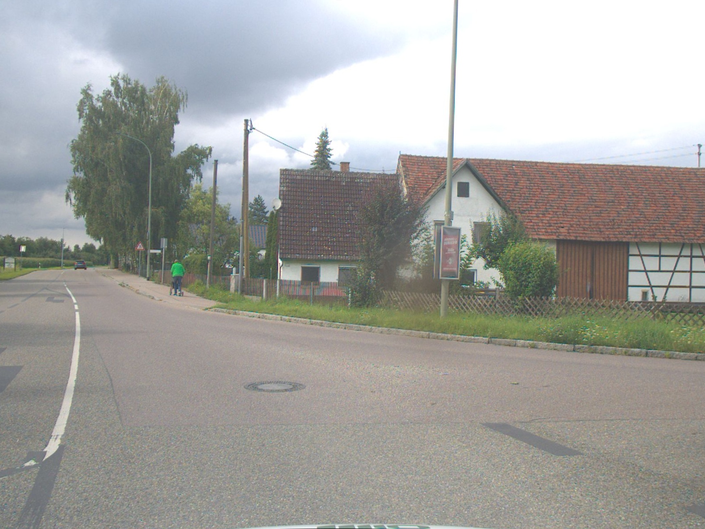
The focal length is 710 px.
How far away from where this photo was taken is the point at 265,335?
50.7 ft

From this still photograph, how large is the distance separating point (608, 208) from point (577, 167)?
3.87m

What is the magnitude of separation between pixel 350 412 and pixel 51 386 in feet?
13.3

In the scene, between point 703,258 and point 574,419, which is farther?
point 703,258

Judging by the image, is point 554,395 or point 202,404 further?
point 554,395

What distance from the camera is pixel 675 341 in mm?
13529

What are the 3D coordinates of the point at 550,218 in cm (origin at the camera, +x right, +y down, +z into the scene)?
(1142, -252, 4146)

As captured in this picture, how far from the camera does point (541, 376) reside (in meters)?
10.00

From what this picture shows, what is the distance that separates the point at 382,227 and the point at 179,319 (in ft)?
28.2

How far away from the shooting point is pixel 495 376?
995cm

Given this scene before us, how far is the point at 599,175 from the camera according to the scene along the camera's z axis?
1742 inches

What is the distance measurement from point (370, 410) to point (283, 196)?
34869mm

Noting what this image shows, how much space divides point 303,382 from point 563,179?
125 feet

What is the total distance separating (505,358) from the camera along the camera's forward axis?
474 inches

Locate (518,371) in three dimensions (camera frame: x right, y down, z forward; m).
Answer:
(2.42, 1.49, 10.45)

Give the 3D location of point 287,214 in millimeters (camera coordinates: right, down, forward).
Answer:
(-3710, -2719, 40882)

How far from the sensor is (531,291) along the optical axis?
21358mm

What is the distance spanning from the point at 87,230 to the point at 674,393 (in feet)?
240

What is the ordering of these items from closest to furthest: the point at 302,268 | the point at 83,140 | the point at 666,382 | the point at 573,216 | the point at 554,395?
the point at 554,395
the point at 666,382
the point at 302,268
the point at 573,216
the point at 83,140

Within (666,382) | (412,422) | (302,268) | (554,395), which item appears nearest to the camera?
(412,422)

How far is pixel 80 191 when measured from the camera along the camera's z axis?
6829 centimetres

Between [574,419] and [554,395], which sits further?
[554,395]

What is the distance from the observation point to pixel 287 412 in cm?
751
